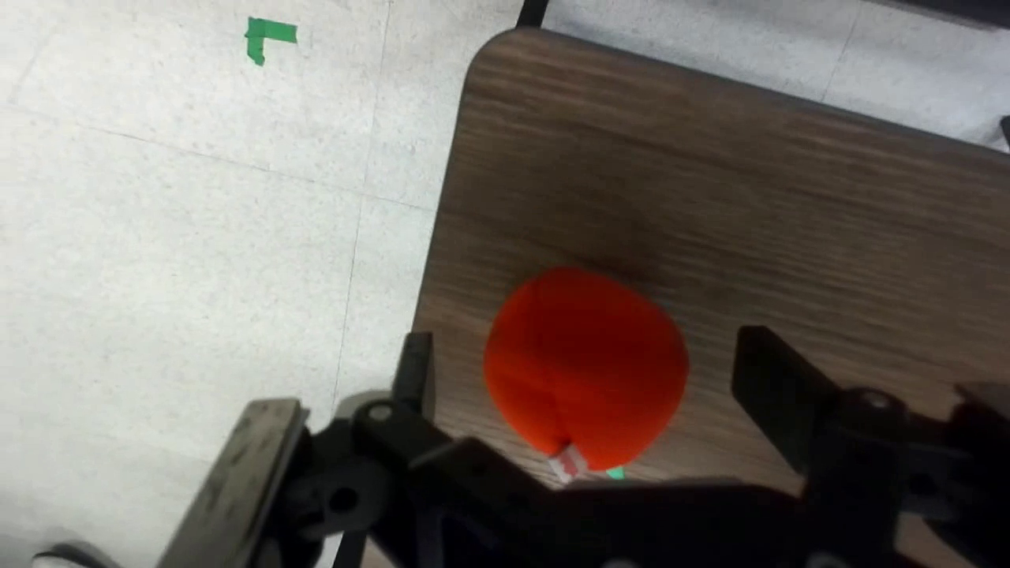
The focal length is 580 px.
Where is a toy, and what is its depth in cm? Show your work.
Location: (585, 366)
Edges: (512, 293), (656, 438)
Size in the image = √((656 - 512)² + (438 - 293)²) = 204 px
Actual size ≈ 5.1 cm
Depth = focal length · actual size / size in the image = 580 · 5.1 / 204 = 14.5 cm
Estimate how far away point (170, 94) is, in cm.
80.0
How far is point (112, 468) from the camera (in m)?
1.11
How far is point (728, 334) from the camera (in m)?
0.17
